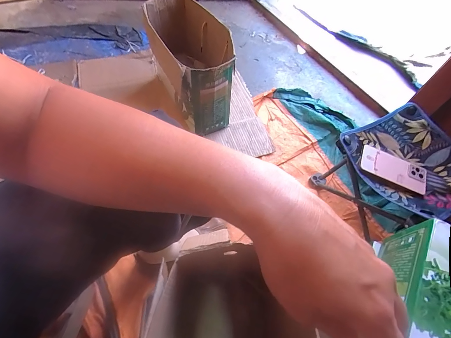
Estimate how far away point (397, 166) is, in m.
0.587
